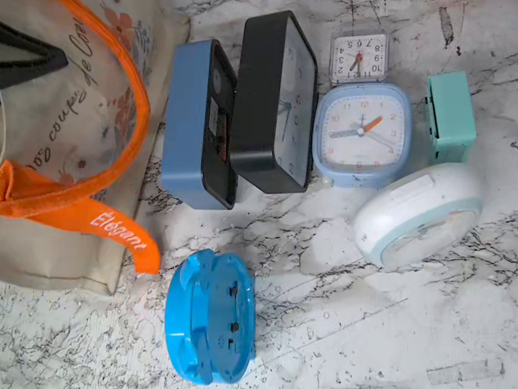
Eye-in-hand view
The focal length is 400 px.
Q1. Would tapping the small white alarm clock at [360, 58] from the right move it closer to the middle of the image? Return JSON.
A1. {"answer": "yes"}

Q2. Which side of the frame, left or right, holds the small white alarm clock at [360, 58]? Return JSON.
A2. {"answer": "right"}

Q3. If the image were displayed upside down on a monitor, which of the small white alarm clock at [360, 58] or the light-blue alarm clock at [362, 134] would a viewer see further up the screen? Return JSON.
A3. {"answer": "the light-blue alarm clock"}

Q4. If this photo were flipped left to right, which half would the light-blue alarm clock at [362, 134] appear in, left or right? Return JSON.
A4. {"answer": "left"}

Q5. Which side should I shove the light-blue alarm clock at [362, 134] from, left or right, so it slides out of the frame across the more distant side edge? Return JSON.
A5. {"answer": "right"}

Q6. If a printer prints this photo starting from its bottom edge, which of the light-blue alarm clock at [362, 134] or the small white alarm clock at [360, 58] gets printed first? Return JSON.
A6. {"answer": "the light-blue alarm clock"}

